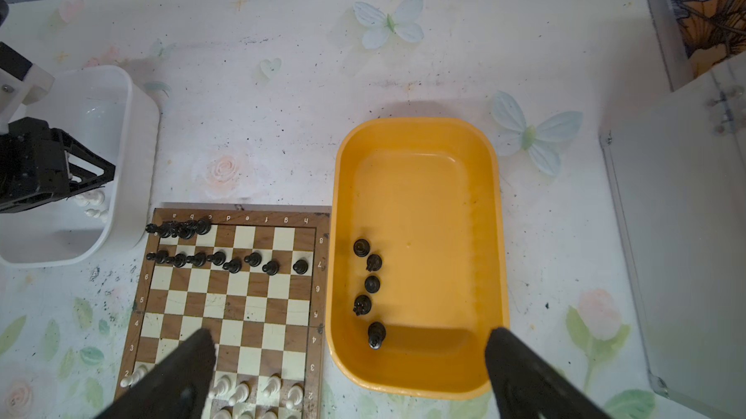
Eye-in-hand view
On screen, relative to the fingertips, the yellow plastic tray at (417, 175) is higher.
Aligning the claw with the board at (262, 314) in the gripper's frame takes 98 millimetres to the left and 182 millimetres down.
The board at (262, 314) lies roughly 263 millimetres from the fingertips.
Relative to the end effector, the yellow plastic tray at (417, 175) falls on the right.
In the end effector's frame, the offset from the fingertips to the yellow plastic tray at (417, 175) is 87 millimetres to the right, 61 millimetres down and 250 millimetres forward.
